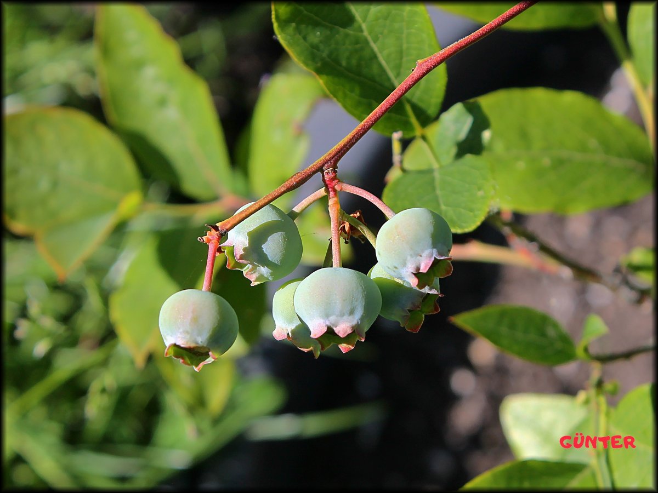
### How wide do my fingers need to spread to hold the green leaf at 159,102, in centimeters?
About 1.9 cm

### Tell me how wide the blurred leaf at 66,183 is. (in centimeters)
About 2.5 cm

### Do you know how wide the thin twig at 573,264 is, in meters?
About 0.002 m

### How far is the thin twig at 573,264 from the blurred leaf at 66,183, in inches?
About 3.8 in

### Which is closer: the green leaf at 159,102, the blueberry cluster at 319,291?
The blueberry cluster

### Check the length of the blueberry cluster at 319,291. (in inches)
About 1.4 in

